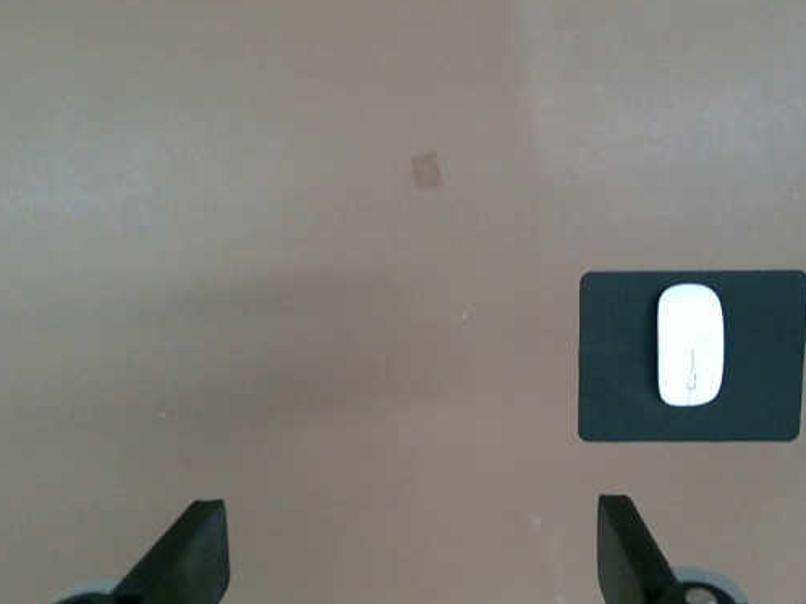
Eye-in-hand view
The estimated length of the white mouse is 113 mm.
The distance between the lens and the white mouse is 567 mm.
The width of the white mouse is 58 mm.
